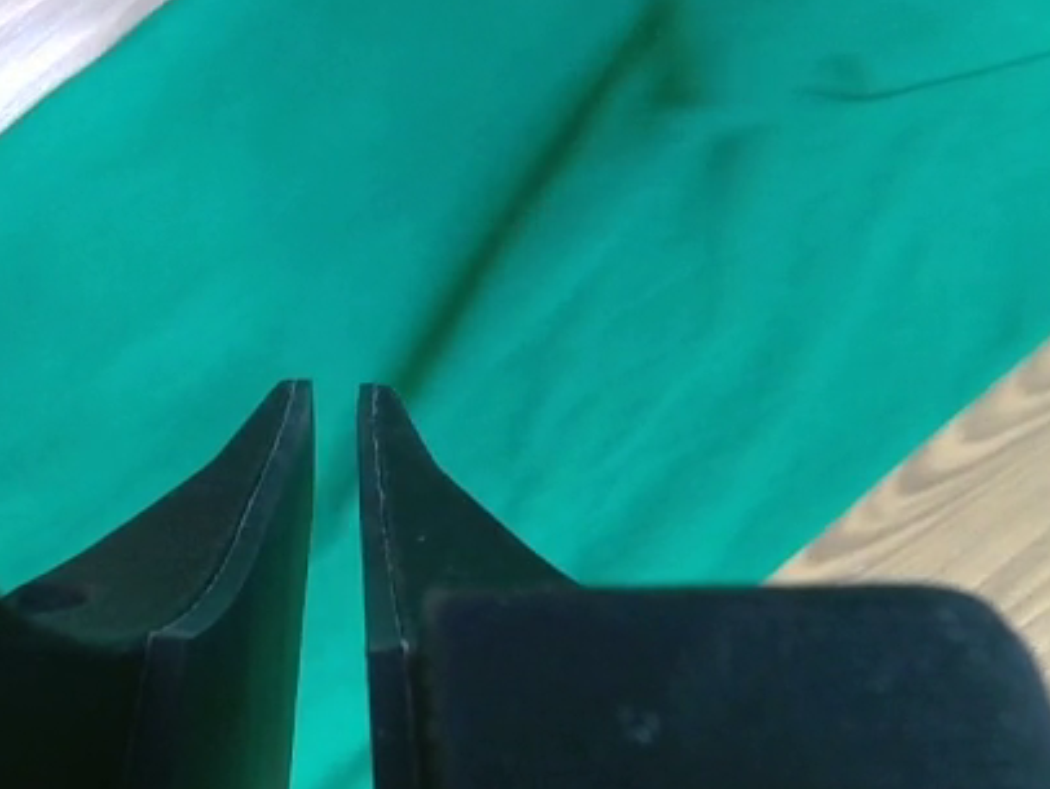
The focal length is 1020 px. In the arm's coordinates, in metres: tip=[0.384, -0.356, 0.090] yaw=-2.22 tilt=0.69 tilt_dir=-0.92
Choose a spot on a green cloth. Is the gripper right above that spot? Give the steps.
Green cloth: at (707, 81)
Where the gripper would land: (279, 300)
Error right in the image ≈ 0.093 m
Error up in the image ≈ 0.044 m
Image right, in the arm's axes = (cos(yaw), sin(yaw)) = (cos(-2.22), sin(-2.22)) = (-0.605, -0.797)
Image up, in the arm's axes = (-sin(yaw), cos(yaw)) = (0.797, -0.605)
Move = error right × image right + error up × image up = 0.093 × (-0.605, -0.797) + 0.044 × (0.797, -0.605) = (-0.021, -0.101) m
Goal = tip + move = (0.384, -0.356) + (-0.021, -0.101) = (0.363, -0.457) m
Distance to move = √((-0.021)² + (-0.101)²) = 0.103 m
Lined up (within 0.02 m)? 0.103 ≥ 0.02, so no
